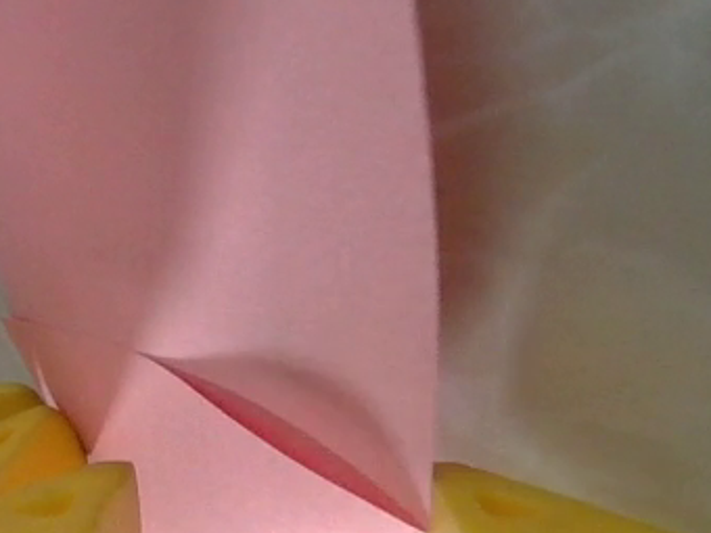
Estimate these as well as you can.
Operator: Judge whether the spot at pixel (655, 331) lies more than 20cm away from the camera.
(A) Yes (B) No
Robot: B
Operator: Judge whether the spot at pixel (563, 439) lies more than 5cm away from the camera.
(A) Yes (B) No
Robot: A
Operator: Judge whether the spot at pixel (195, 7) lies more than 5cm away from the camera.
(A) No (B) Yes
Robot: B
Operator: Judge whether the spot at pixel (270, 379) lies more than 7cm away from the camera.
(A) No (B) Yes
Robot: B
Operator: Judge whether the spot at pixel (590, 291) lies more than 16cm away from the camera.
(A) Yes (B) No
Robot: B
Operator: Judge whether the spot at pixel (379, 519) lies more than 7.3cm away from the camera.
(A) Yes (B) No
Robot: A
